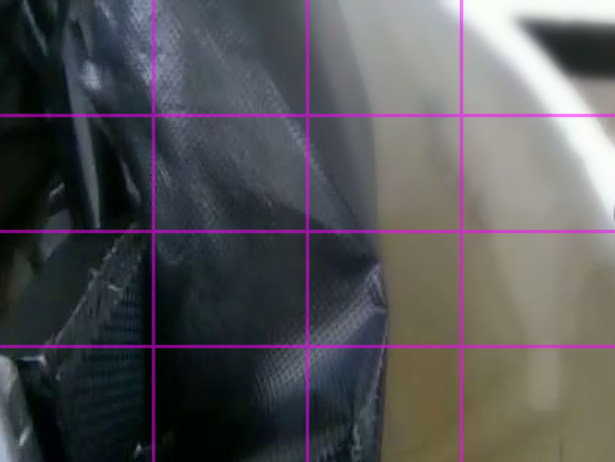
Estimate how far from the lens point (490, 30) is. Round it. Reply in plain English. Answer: From where the picture was taken, point (490, 30) is about 15 cm away.
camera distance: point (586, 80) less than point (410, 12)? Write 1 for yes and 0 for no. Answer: 0
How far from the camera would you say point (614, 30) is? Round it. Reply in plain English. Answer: The z-distance from the camera to point (614, 30) is 42 cm.
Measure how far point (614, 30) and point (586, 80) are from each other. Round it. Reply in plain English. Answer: The segment joining point (614, 30) and point (586, 80) has a length of 4 cm.
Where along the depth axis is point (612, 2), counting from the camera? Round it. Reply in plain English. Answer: Measured from the camera, point (612, 2) is 41 cm away.
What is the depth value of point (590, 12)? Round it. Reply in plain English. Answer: Point (590, 12) has a depth from the camera of 42 cm.
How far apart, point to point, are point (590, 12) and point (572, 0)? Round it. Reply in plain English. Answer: From point (590, 12) to point (572, 0) it is 2 cm.
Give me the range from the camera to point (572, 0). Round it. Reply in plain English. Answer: Point (572, 0) has a depth from the camera of 41 cm.
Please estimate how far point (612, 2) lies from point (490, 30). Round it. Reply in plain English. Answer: The distance of point (612, 2) from point (490, 30) is about 36 cm.
